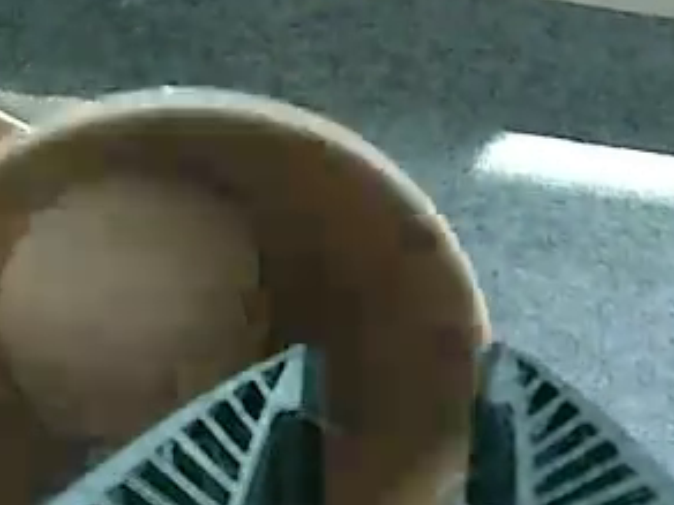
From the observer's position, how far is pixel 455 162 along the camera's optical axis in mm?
447

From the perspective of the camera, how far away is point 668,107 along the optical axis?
1.593 feet

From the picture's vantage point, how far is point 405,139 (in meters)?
0.45

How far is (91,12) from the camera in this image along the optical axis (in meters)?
0.47

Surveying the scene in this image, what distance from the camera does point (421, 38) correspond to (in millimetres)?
487

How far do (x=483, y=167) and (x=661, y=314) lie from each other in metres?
0.10

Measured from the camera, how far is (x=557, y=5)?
1.686 ft

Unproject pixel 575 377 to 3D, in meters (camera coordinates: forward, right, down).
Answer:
(0.397, 0.091, 0.047)

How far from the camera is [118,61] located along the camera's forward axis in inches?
17.82

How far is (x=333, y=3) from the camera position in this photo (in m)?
0.49

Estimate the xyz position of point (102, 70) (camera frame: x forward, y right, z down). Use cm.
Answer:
(44.8, -10.0, -7.8)
